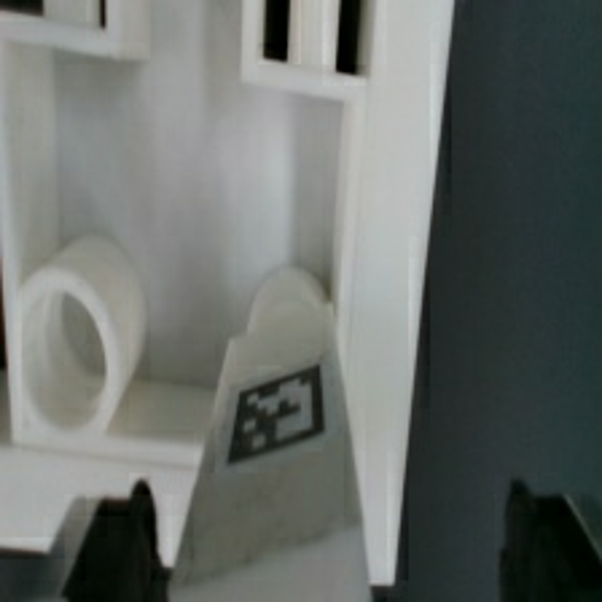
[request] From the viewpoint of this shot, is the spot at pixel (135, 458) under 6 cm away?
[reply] no
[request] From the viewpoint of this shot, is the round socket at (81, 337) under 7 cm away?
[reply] no
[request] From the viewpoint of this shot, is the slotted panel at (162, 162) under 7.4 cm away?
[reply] no
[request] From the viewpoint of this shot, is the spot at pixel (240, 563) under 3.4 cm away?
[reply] no
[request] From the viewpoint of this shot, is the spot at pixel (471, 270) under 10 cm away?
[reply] no
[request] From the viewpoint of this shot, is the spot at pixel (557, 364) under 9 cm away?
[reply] no
